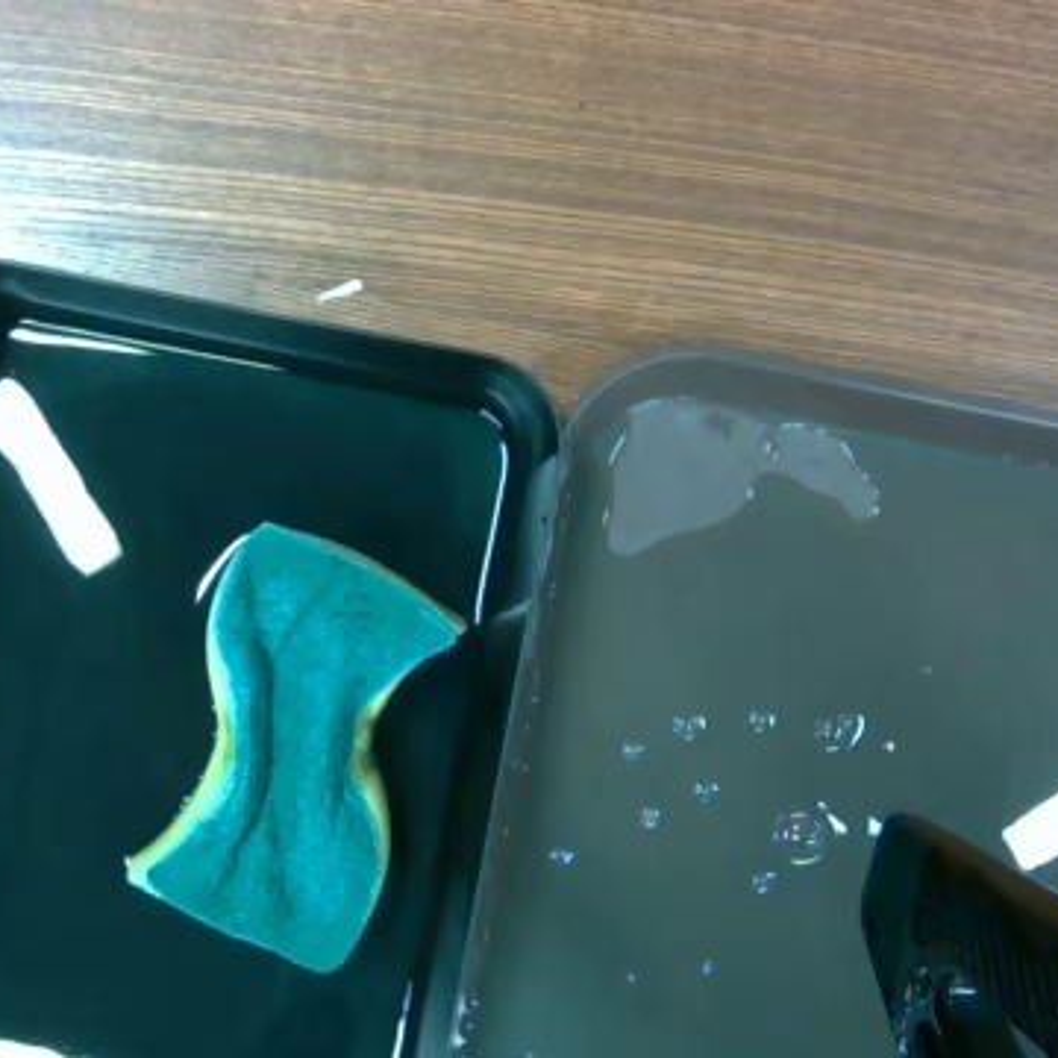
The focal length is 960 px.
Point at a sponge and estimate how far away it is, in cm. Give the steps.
Position in the image: (268, 856)
Edge pixels: (235, 936), (358, 555)
Apparent size = sqrt((358 - 235)^2 + (936 - 555)^2) = 400 px
True size: about 11.4 cm
Depth = focal length * true size / apparent size = 960 * 11.4 / 400 = 27.4 cm
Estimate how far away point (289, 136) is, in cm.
30.3
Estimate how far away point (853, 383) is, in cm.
30.0
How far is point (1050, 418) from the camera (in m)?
0.304
